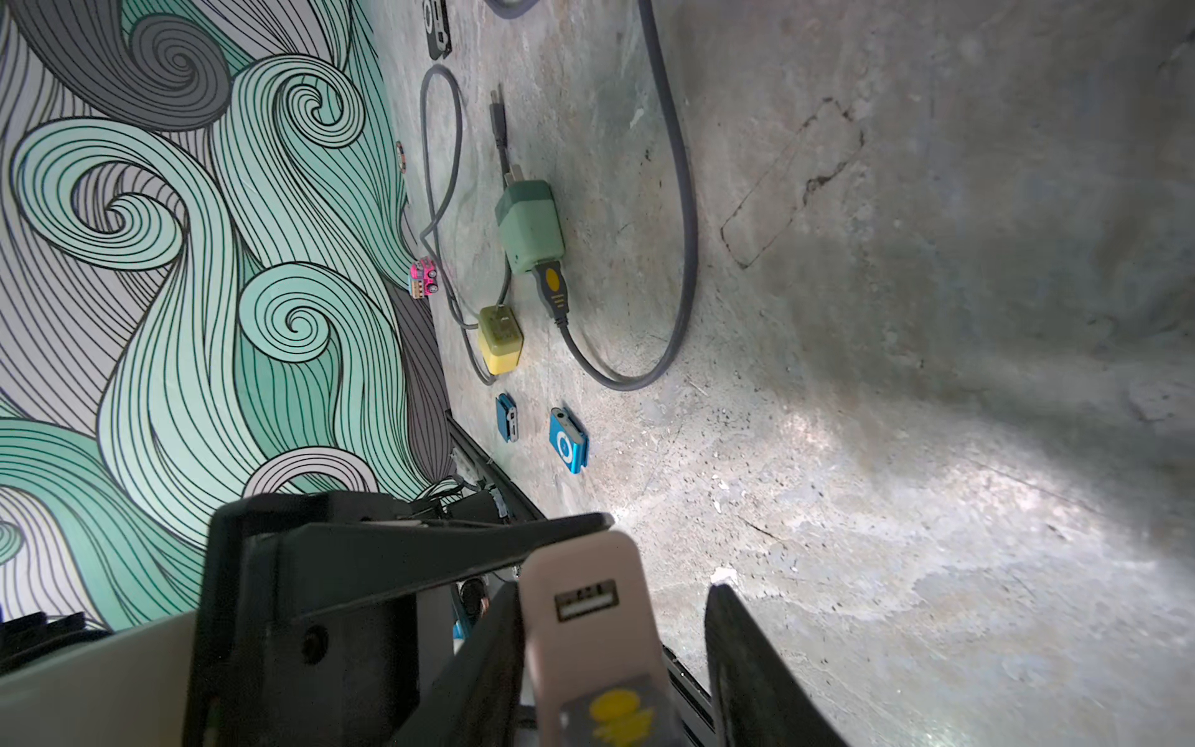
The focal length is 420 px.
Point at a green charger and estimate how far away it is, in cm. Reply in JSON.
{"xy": [531, 227], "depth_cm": 25.5}
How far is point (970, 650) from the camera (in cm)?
12.2
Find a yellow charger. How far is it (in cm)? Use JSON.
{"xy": [500, 340], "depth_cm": 35.4}
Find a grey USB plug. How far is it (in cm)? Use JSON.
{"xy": [613, 712], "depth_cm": 7.7}
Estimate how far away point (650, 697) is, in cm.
7.8
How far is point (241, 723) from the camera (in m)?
0.09
